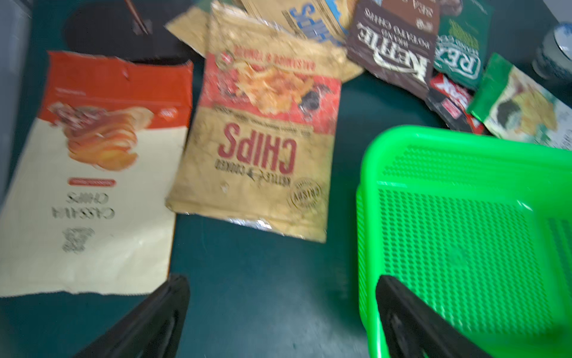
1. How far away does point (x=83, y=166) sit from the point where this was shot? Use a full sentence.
By my estimate, point (x=83, y=166) is 24.5cm from the camera.
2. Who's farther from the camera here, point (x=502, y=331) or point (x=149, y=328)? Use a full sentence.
Looking at point (x=502, y=331) and point (x=149, y=328), the one further back is point (x=502, y=331).
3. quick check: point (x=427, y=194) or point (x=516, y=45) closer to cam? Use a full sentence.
Of the two, point (x=427, y=194) and point (x=516, y=45), the one nearest the camera is point (x=427, y=194).
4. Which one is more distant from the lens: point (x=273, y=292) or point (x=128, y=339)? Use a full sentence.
Ranking point (x=273, y=292) and point (x=128, y=339) by depth, the farther comes out as point (x=273, y=292).
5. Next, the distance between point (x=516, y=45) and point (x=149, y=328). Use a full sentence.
The distance of point (x=516, y=45) from point (x=149, y=328) is about 73.6cm.
